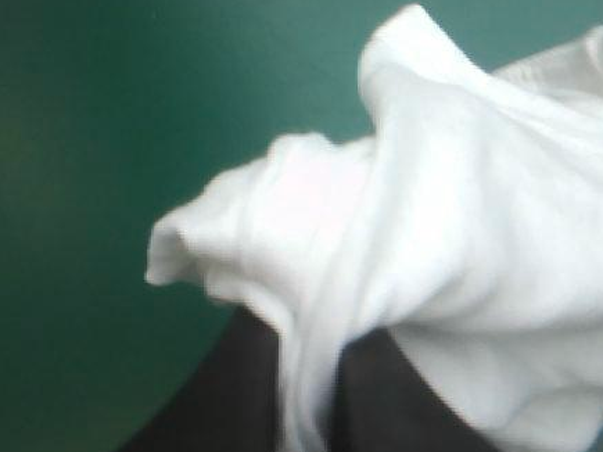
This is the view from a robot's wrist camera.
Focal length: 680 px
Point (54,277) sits 368mm from the camera.
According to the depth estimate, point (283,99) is 367mm from the camera.
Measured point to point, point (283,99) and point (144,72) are 83mm apart.
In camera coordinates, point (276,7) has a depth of 381mm.
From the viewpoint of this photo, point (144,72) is 384mm away.
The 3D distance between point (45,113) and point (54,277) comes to 96mm.
